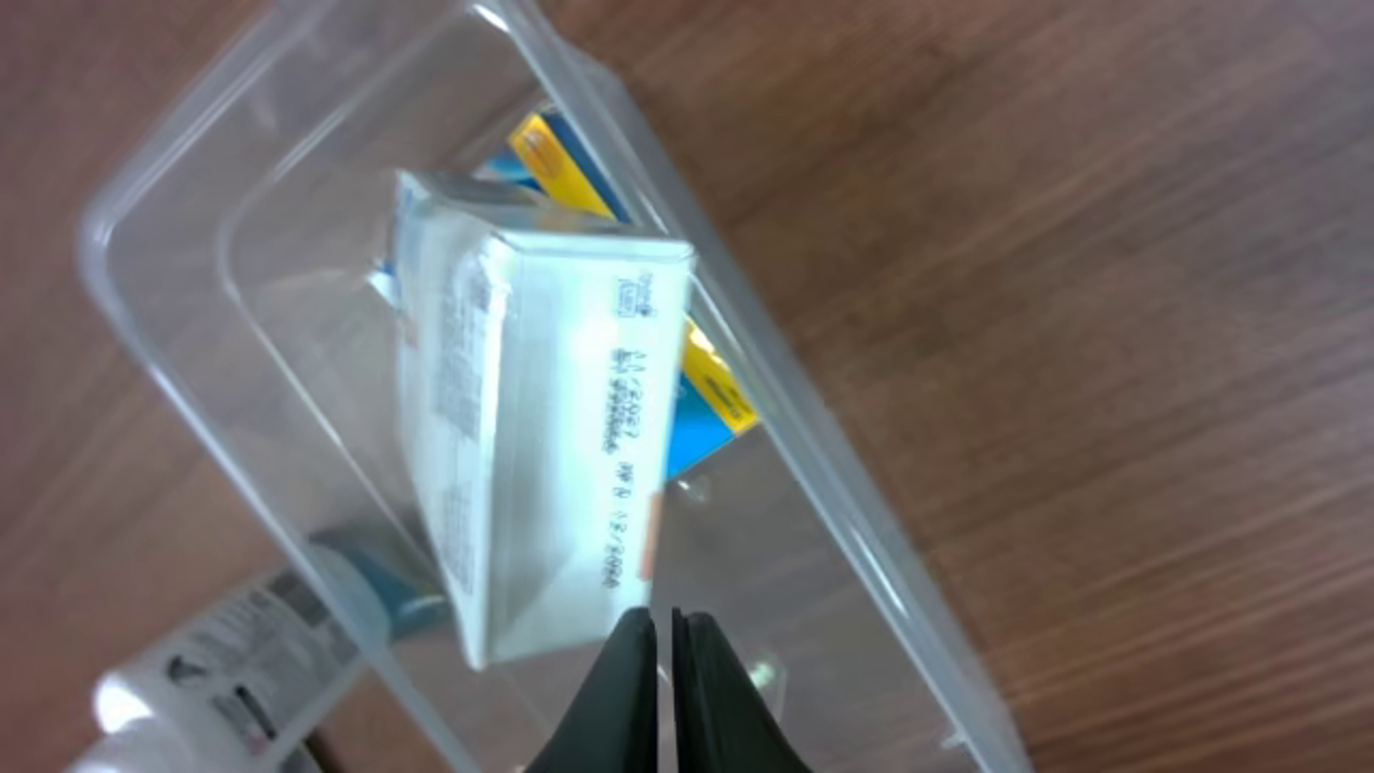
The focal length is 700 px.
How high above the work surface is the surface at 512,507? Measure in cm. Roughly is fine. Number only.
14
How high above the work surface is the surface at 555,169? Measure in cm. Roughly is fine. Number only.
4
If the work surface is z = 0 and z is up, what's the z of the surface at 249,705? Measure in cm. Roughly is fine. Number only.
7
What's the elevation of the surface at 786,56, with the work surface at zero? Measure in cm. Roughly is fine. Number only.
0
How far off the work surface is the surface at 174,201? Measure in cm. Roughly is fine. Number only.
10
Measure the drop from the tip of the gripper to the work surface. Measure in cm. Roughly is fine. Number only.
16
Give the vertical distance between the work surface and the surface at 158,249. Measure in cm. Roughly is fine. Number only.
10
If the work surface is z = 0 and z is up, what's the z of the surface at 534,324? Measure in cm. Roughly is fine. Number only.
14
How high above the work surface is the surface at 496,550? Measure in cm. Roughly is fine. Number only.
14
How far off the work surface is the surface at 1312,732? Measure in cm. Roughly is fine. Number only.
0
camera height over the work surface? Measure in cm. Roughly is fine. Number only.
24
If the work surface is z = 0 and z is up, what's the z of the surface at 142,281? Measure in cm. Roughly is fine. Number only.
10
